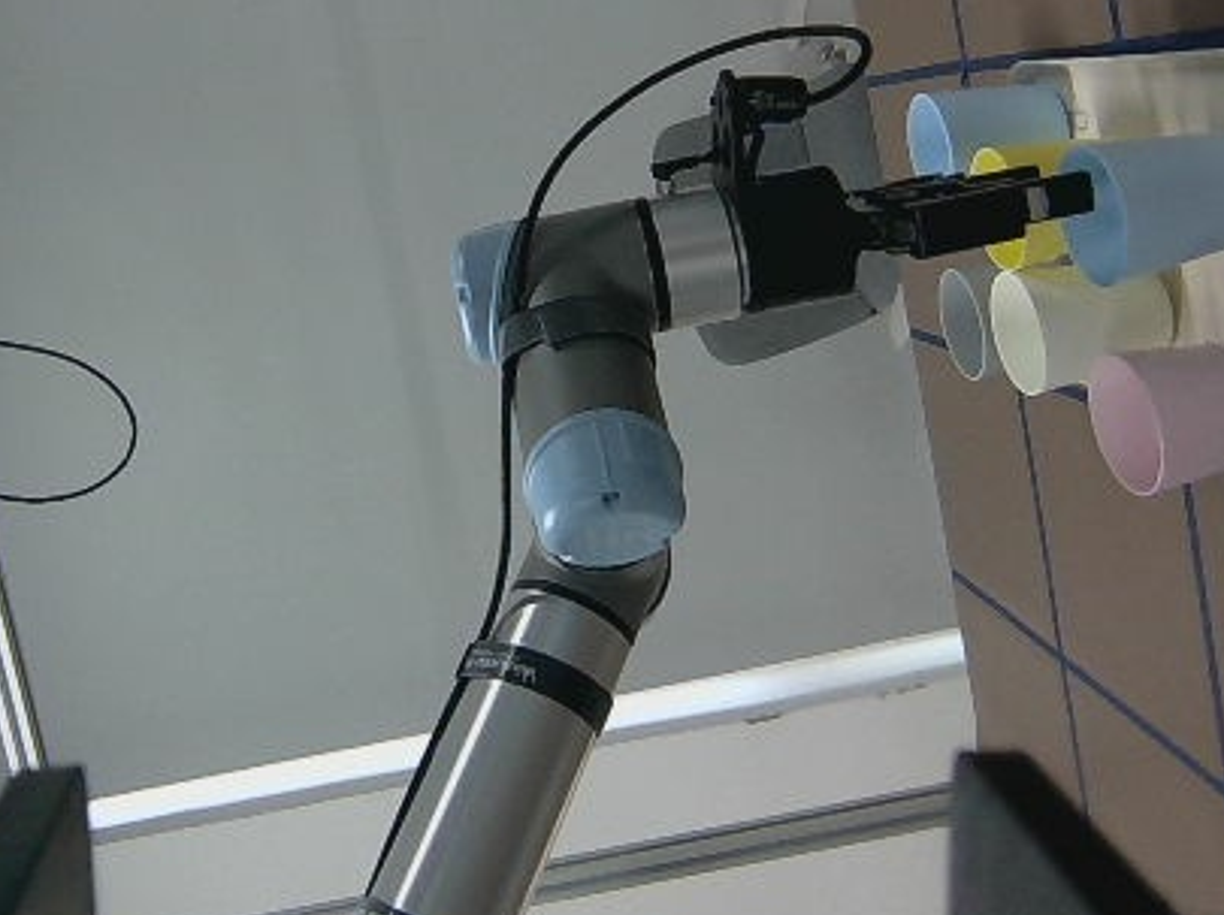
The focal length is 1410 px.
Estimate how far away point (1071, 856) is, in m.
0.121
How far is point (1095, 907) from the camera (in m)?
0.114
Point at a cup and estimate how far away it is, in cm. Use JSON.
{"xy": [1183, 418], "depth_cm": 70.7}
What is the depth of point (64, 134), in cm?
255.0
